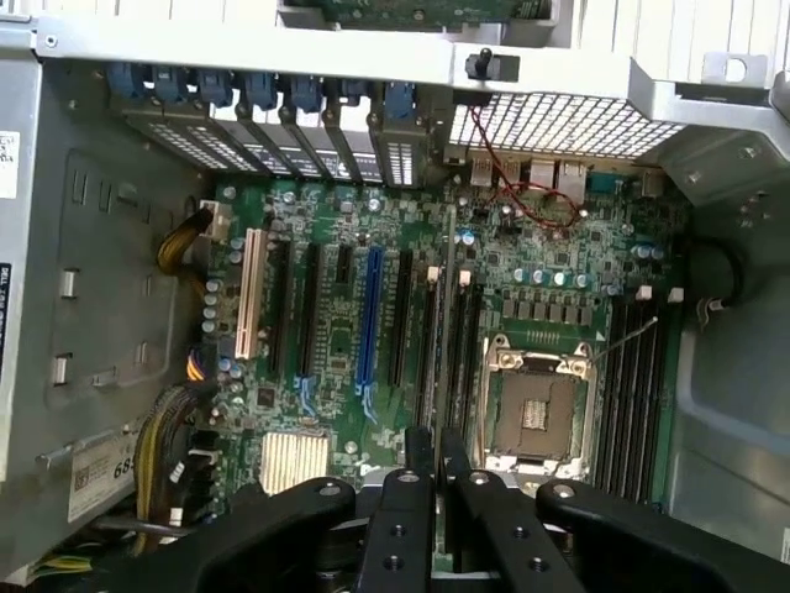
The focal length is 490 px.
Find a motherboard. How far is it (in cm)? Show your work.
Location: (372, 311)
Opposite edges: (201, 346), (670, 336)
Size in the image = sqrt((670 - 201)^2 + (346 - 336)^2) = 469 px
Physical size: about 31.1 cm
Depth = focal length * physical size / size in the image = 490 * 31.1 / 469 = 32.5 cm
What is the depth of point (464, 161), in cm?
30.4
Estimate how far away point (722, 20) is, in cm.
34.4
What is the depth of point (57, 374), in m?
0.211
